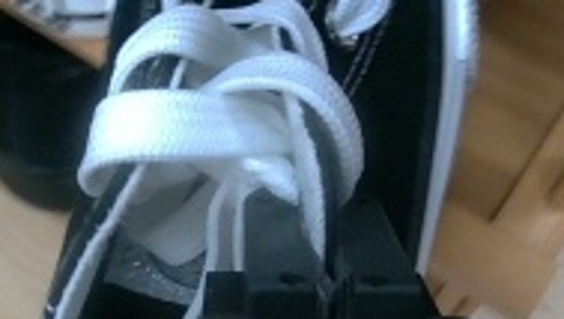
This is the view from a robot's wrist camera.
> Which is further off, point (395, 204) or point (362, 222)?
point (395, 204)
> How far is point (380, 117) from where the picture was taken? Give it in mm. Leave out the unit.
134
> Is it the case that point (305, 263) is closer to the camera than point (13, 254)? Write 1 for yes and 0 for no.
1
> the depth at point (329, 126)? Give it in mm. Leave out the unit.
102
